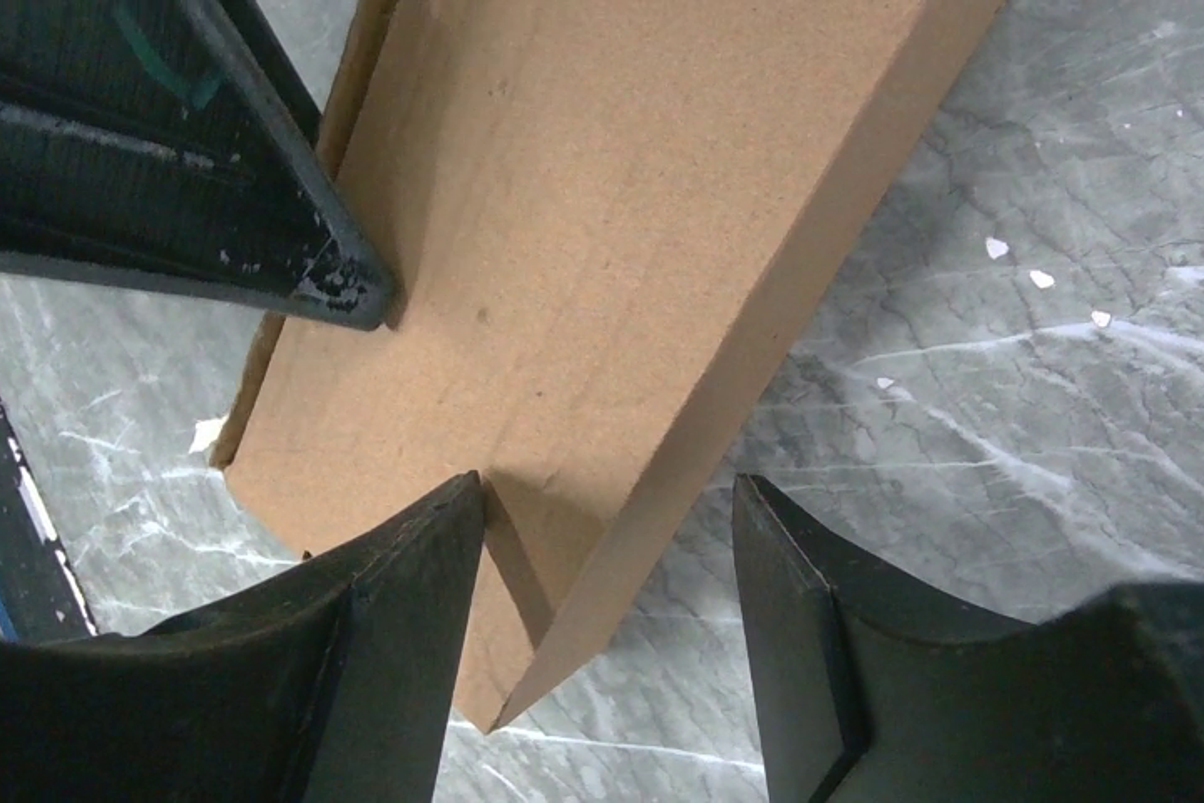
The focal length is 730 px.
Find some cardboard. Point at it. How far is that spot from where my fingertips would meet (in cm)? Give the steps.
Where the fingertips would meet: pixel (608, 489), depth: about 14.9 cm
Cardboard: pixel (616, 163), depth: about 12.7 cm
Ahead = object depth - fingertip depth = 12.7 - 14.9 = -2.2 cm
Right of the fingertips: about 0.2 cm
Down from the fingertips: about -6.0 cm
Distance = sqrt(ahead^2 + right^2 + down^2) = sqrt((-2.2)^2 + 0.2^2 + (-6.0)^2) = 6.4 cm
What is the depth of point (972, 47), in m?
0.14
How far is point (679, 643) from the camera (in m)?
0.19
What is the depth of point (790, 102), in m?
0.11
